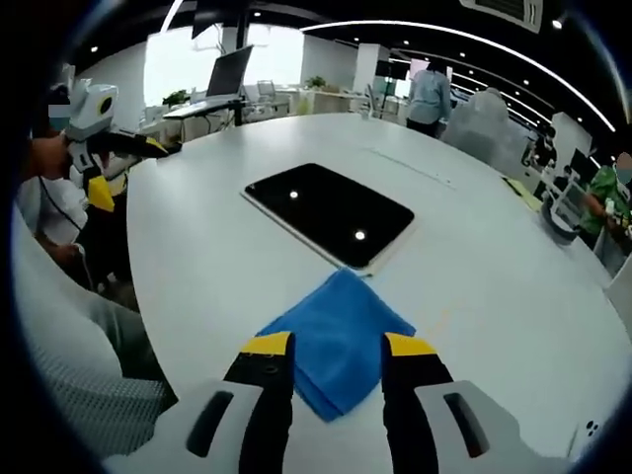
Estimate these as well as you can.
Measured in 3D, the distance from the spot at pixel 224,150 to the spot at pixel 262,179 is 23 centimetres.
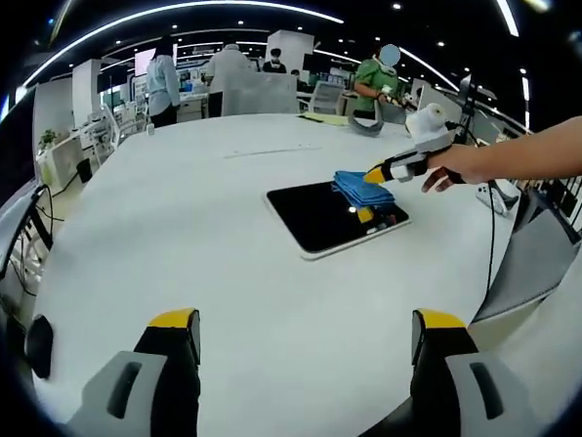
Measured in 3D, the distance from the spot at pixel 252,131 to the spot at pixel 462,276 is 77 centimetres.
